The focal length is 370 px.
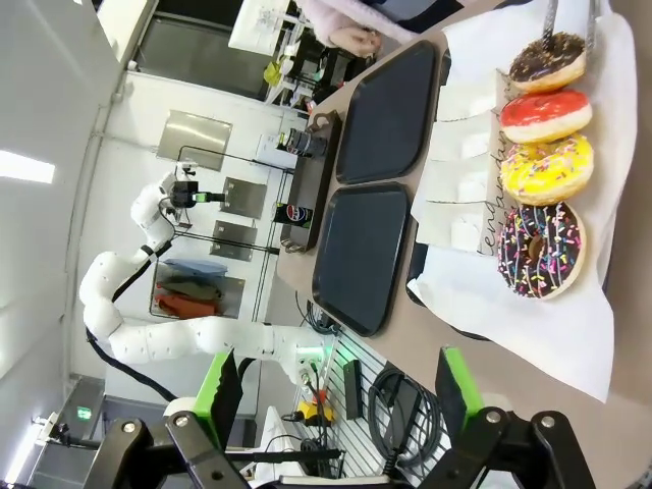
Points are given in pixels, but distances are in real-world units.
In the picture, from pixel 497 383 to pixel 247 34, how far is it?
2.794 meters

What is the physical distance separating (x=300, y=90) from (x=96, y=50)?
7.413 ft

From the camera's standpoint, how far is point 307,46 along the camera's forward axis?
2472mm

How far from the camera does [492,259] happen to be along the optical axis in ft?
1.209

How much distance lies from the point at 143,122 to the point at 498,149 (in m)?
4.279

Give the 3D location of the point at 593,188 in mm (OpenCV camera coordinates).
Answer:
(233, -55, 260)

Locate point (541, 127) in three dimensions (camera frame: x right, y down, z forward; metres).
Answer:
(0.181, -0.104, 0.262)

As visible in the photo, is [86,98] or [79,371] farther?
[79,371]

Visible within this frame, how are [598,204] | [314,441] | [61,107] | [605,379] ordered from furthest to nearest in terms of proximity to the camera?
1. [61,107]
2. [314,441]
3. [598,204]
4. [605,379]

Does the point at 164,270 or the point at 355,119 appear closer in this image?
the point at 355,119

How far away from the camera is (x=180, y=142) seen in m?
3.864

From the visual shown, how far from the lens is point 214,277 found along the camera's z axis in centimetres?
424.2

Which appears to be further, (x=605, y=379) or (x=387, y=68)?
(x=387, y=68)

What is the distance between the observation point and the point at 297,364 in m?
1.091

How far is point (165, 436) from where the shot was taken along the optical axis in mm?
89

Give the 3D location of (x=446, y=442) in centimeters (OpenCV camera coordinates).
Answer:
(21.6, 34.3, 57.8)

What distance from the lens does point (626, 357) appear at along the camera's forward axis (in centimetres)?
22.3

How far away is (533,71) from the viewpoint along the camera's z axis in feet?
0.916

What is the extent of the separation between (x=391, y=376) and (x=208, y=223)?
3.735 metres

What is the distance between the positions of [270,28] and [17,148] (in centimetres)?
222.4

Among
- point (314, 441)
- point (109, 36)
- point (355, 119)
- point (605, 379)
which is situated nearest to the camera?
point (605, 379)

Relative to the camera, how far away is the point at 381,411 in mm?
772

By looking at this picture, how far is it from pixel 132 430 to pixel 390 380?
0.732 meters
